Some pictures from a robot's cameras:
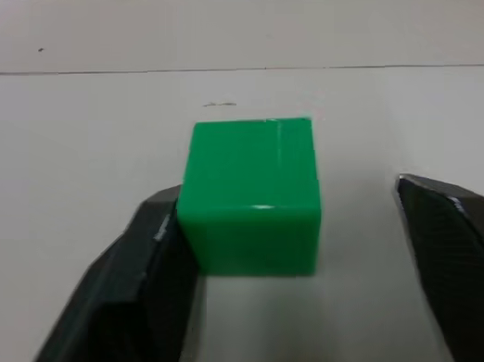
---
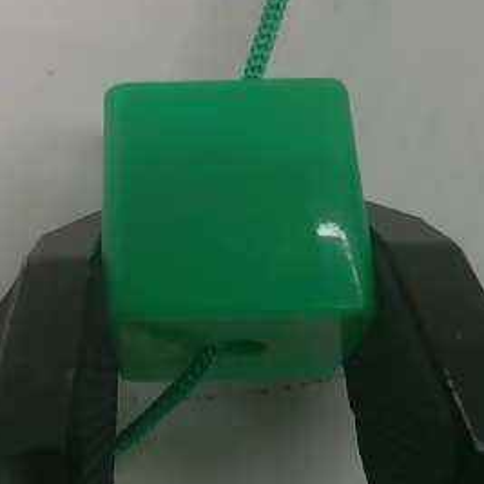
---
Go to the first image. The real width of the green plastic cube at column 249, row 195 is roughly 2.9 cm.
